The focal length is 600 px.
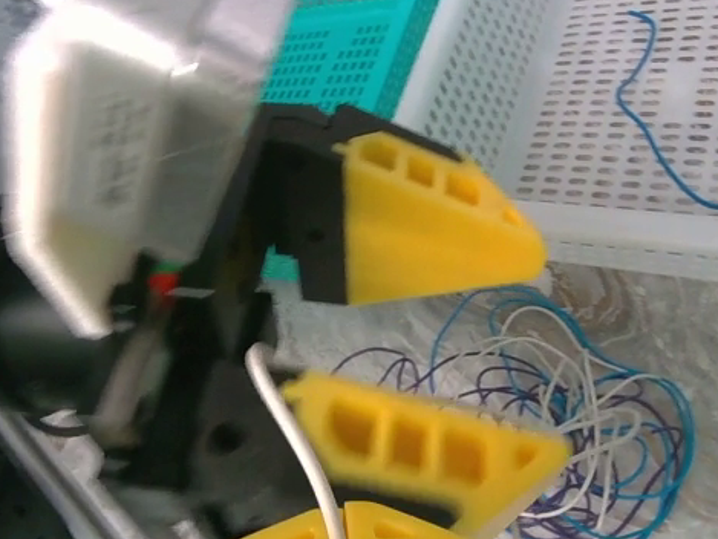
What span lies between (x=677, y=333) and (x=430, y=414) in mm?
269

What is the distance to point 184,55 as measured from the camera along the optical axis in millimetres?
74

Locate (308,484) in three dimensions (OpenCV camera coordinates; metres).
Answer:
(-0.009, 0.038, 0.102)

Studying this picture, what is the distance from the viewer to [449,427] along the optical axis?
114mm

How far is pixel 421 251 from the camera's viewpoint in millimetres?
171

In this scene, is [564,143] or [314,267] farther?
[564,143]

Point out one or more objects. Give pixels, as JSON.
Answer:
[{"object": "cables", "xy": [596, 427]}, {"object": "single blue wire", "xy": [672, 175]}]

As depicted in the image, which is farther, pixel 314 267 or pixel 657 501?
pixel 657 501

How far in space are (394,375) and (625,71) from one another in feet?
0.868

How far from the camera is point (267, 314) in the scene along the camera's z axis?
165mm

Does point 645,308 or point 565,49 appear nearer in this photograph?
point 645,308

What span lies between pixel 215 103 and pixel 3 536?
1.498 feet

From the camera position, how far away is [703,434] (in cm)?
30.0

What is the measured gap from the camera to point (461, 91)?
37.5 cm

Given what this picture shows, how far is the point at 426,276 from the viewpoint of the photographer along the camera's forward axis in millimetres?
177

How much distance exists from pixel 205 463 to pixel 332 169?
0.262 ft

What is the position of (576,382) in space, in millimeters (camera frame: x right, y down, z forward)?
(121, 63, 335)

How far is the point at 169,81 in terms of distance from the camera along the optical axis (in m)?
0.076
